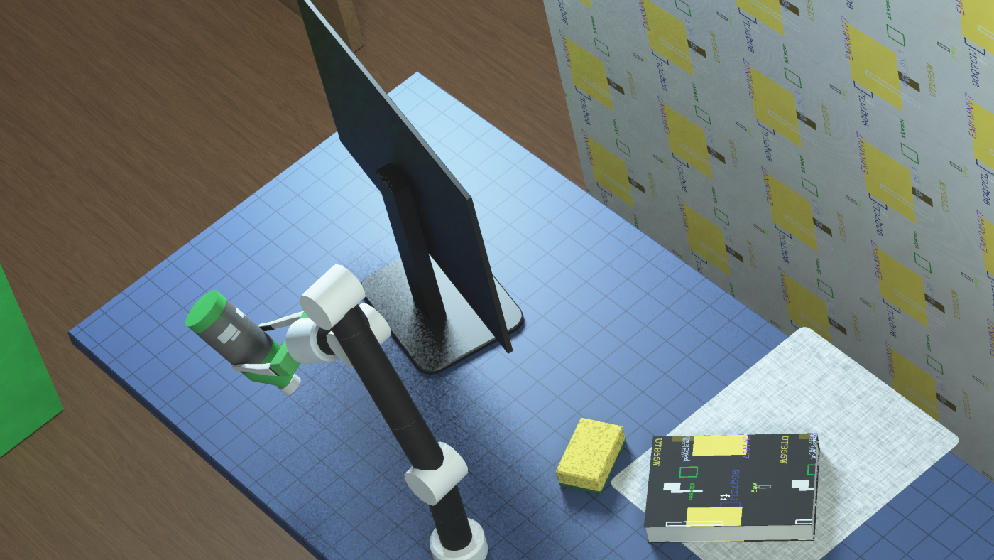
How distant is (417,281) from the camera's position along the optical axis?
4522 millimetres

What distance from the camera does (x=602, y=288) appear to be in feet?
15.010

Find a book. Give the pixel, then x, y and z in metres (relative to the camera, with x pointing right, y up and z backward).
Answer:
(733,488), at (0.311, -0.274, -4.258)

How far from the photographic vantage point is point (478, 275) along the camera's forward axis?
4275 mm

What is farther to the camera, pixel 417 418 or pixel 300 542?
pixel 300 542

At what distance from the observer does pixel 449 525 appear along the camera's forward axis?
423.0 cm

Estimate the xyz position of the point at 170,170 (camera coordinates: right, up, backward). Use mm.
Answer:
(-615, 206, -6084)

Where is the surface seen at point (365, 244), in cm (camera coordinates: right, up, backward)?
(-19.2, 5.2, -471.3)

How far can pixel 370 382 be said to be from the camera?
13.386 ft

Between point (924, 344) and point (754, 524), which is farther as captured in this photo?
point (924, 344)

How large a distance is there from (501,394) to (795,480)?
0.462 meters

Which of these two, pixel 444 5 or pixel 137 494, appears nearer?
pixel 137 494

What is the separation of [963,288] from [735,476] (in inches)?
19.94

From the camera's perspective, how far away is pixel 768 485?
4.251m

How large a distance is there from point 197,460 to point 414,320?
3.692 ft

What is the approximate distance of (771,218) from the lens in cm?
490.0

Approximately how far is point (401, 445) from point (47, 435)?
1.700 metres

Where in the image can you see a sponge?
(591, 455)

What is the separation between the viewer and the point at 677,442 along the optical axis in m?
4.325
